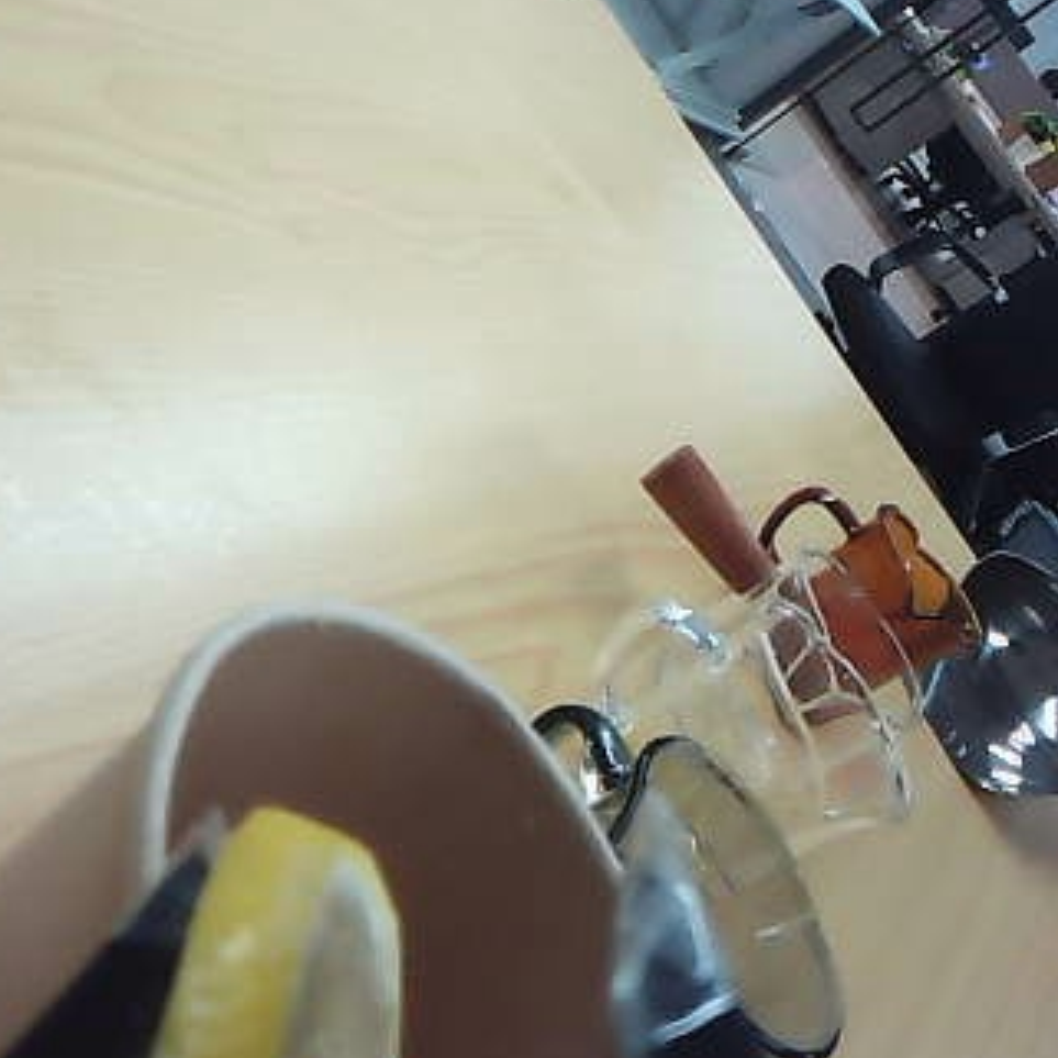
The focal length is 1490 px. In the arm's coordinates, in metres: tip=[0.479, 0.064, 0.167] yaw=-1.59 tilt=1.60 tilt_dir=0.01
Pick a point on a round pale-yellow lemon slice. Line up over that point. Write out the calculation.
Round pale-yellow lemon slice: pixel (278, 983)
Where the gripper would land: (377, 949)
Offset right in the picture ≈ -0.009 m
Offset up in the picture ≈ -0.009 m
Picture right, in the arm's axes = (cos(yaw), sin(yaw)) = (cos(-1.59), sin(-1.59)) = (-0.019, -1.000)
Picture up, in the arm's axes = (-sin(yaw), cos(yaw)) = (1.000, -0.019)
Move = offset right × picture right + offset up × picture up = -0.009 × (-0.019, -1.000) + (-0.009) × (1.000, -0.019) = (-0.009, 0.009) m
New position = tip + move = (0.479, 0.064) + (-0.009, 0.009) = (0.470, 0.073) m
Distance to move = √((-0.009)² + 0.009²) = 0.013 m
Already lined up (within 0.02 m)? 0.013 < 0.02, so yes
